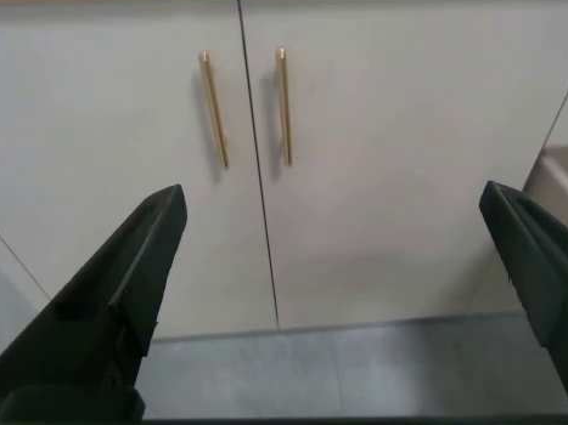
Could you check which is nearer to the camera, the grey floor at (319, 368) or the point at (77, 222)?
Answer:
point at (77, 222)
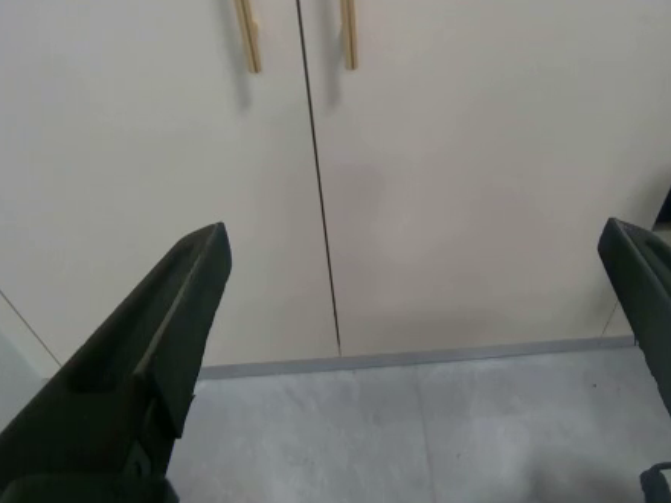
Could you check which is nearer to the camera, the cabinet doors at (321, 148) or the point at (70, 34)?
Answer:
point at (70, 34)
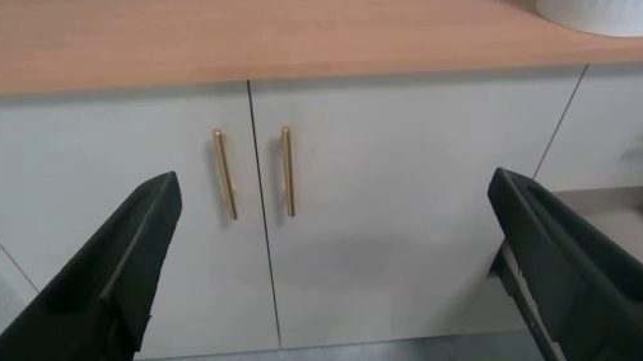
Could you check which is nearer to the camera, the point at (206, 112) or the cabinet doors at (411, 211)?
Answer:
point at (206, 112)
